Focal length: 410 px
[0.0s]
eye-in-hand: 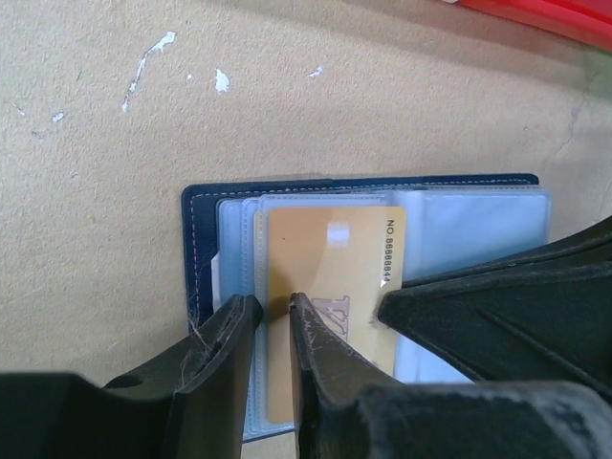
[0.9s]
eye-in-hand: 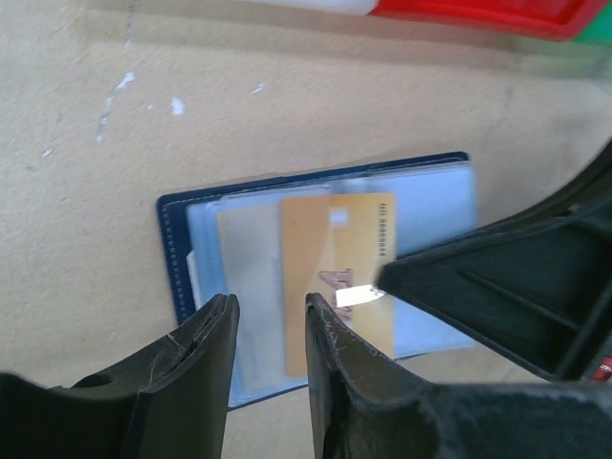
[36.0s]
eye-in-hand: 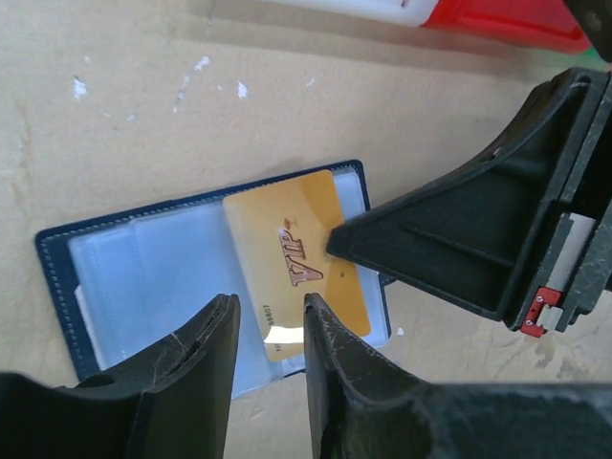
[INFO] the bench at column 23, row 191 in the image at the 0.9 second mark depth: 15cm.
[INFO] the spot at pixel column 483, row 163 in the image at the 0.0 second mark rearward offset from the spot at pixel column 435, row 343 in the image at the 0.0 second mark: 4cm.
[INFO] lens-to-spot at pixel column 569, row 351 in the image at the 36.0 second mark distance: 32cm.
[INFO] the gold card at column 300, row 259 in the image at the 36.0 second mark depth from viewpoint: 20cm.
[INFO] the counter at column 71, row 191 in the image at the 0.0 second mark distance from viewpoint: 13cm.
